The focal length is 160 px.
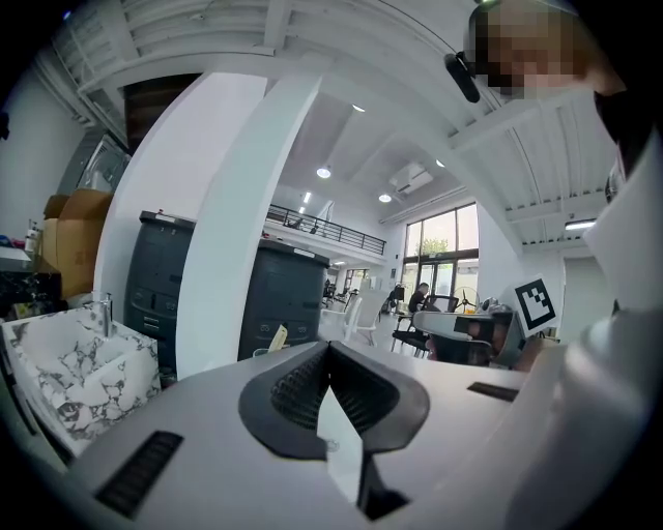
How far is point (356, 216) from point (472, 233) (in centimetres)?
448.8

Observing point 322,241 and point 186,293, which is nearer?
point 186,293

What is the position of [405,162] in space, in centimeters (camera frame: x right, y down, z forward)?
(261.6, -352.4, 443.9)

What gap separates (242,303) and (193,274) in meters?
0.265

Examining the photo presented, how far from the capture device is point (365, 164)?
16.133ft

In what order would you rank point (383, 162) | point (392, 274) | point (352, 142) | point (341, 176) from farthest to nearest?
point (392, 274) > point (341, 176) > point (383, 162) > point (352, 142)

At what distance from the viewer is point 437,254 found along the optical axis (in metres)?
4.909

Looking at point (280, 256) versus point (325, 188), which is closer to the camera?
point (280, 256)

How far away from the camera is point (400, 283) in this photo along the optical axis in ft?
20.477

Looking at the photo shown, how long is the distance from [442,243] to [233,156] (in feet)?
20.226

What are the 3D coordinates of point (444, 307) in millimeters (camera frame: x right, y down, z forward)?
(1399, 513, 1598)

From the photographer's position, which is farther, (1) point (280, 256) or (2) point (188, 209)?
(2) point (188, 209)

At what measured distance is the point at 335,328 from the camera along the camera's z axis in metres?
1.389

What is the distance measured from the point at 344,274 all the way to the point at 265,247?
23.575 feet

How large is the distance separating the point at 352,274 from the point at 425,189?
4.937m

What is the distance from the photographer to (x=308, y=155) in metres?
5.061

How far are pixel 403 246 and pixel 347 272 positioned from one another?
2.965m

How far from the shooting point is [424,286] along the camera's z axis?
2.834m

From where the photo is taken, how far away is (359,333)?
122.1 centimetres

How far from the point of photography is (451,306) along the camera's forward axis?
154.0 centimetres

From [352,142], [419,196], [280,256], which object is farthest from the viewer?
[419,196]

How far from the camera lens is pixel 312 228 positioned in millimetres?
6239

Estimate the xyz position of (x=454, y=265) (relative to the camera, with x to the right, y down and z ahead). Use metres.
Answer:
(4.064, 0.002, 4.274)
